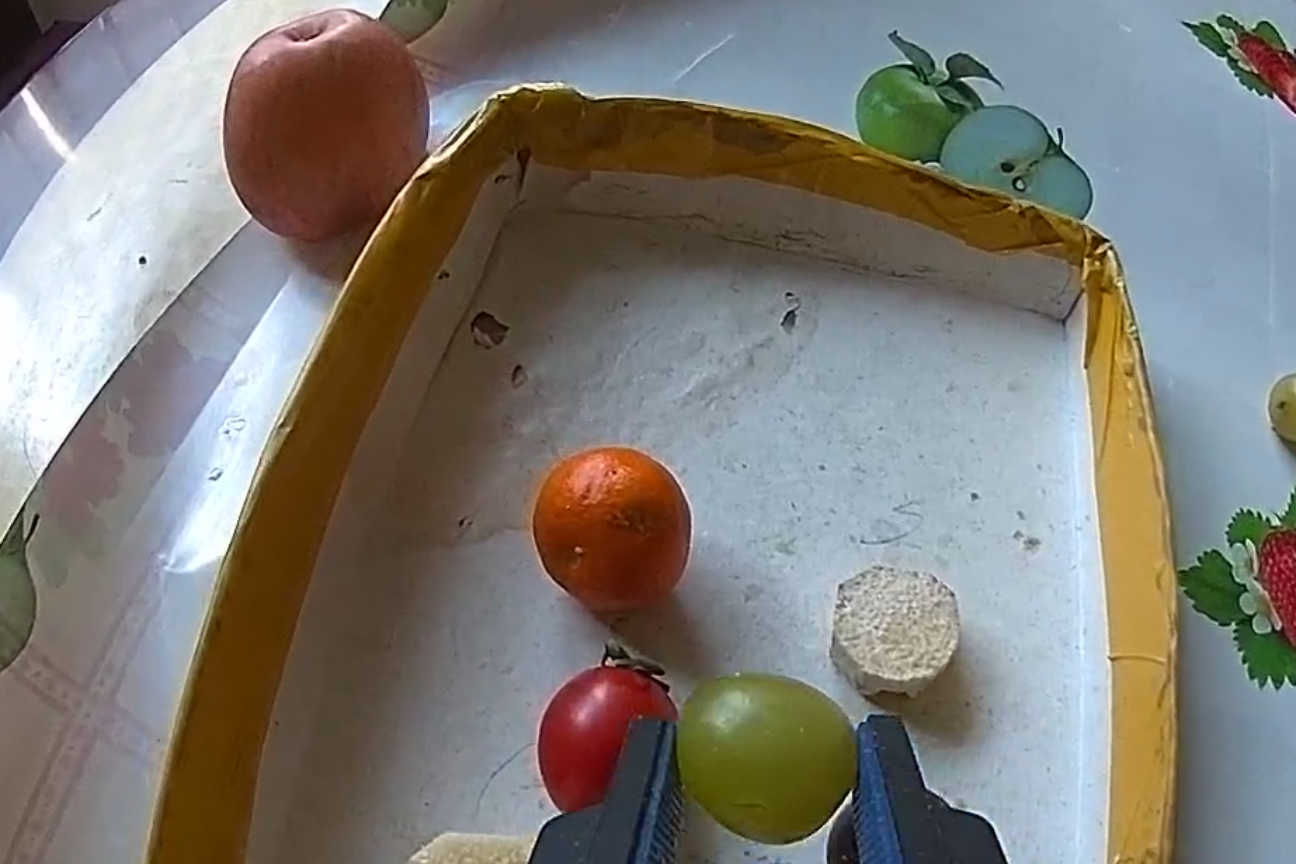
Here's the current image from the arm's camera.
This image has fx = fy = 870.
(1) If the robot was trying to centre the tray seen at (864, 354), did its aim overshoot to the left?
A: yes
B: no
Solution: A
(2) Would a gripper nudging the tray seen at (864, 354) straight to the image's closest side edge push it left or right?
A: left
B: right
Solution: B
